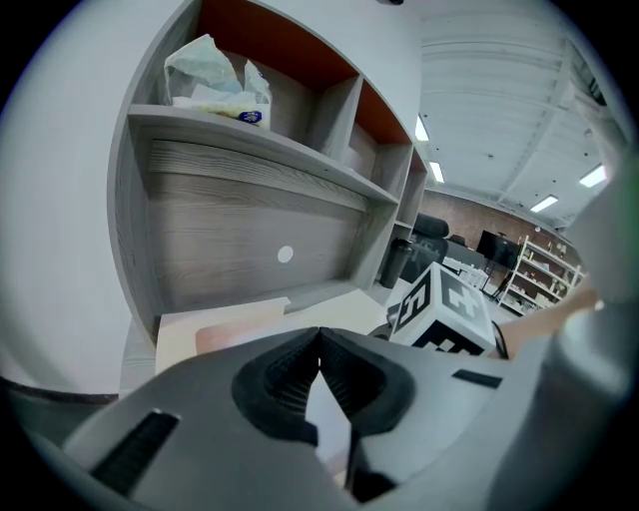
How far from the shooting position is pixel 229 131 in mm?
134

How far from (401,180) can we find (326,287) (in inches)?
17.70

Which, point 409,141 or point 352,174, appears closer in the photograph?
point 352,174

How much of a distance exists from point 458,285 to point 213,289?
42.6cm

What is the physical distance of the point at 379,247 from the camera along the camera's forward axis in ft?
1.697

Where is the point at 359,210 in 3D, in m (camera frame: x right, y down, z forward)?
(0.148, -0.166, 0.530)

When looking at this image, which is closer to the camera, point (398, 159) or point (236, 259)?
point (236, 259)

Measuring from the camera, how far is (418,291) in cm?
11.9

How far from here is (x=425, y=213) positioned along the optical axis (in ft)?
14.300

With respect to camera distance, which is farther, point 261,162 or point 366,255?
point 366,255

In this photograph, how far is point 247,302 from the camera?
1.153ft

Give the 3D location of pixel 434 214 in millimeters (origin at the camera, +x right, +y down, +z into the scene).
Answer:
(3784, -1355, 4146)

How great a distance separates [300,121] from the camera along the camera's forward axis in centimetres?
28.0

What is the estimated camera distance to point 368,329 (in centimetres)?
35.3

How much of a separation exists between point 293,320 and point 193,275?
9.62 inches

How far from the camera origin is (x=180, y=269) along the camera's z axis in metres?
0.243

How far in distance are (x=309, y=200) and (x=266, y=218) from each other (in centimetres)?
12.5

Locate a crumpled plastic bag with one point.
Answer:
(216, 75)
